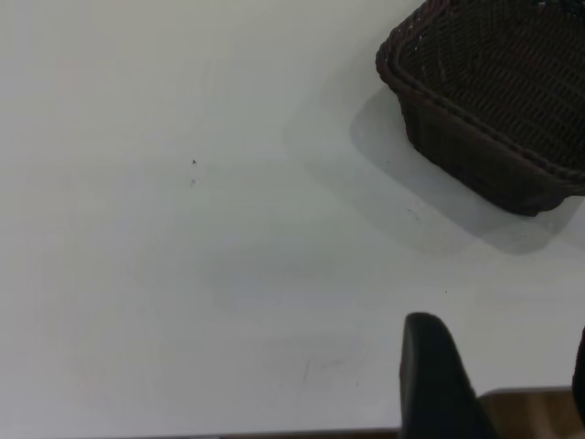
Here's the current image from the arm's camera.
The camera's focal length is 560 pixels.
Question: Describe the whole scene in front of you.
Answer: A pale, mostly bare surface with a few small dark specks fills most of the view. A dark woven basket sits at the upper right, casting a soft shadow. Dark gripper fingers reach in at the lower right, near a brown area along the bottom edge.

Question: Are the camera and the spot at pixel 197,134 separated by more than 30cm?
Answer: yes

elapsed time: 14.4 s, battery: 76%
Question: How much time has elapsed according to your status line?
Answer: The elapsed time is 14.4 s.

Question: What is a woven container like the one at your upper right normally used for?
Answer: It is normally used for holding or carrying things such as food or small household items.

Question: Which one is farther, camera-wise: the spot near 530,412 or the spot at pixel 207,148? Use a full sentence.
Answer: For the spot near 530,412 versus the spot at pixel 207,148, the deeper object is the spot at pixel 207,148.

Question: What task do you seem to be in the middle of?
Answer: It isn't clear, as my gripper is simply over a pale surface and isn't visibly holding anything.

